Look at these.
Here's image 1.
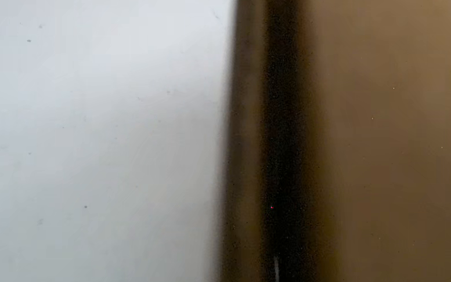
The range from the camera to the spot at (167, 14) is 0.300 m.
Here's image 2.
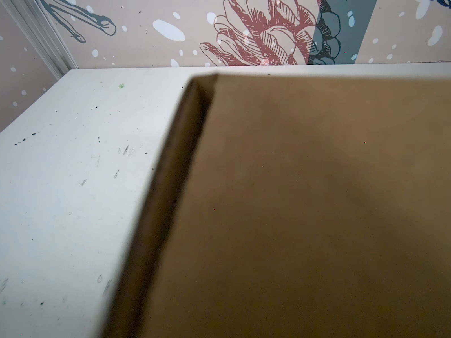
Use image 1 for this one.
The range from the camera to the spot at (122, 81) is 0.273 m.
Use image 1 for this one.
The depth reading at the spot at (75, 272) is 0.213 m.
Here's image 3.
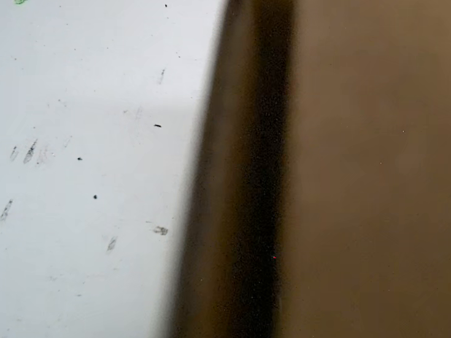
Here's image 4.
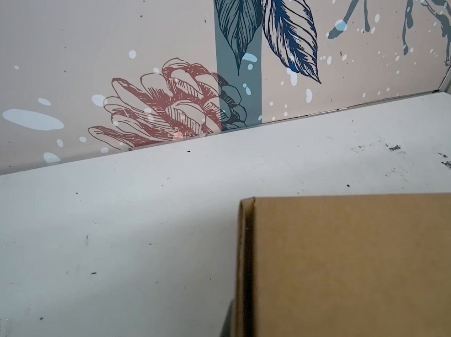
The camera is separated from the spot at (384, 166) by 0.360 m.
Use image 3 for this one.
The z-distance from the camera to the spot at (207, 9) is 0.326 m.
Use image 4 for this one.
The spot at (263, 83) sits 0.461 m from the camera.
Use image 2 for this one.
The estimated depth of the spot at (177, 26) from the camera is 0.366 m.
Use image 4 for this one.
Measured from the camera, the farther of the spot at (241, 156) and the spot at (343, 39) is the spot at (343, 39).
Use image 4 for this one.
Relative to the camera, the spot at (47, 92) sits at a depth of 0.367 m.
